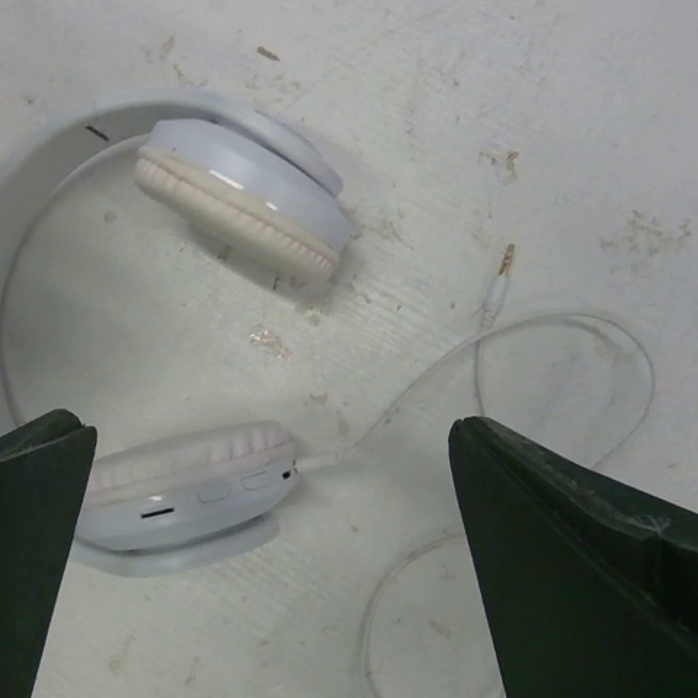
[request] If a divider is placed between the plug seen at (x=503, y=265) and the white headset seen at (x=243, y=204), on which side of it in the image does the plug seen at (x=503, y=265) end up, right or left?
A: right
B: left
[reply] A
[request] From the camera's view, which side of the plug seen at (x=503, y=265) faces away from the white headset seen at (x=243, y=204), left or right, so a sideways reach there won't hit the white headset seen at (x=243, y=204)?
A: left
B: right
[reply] B
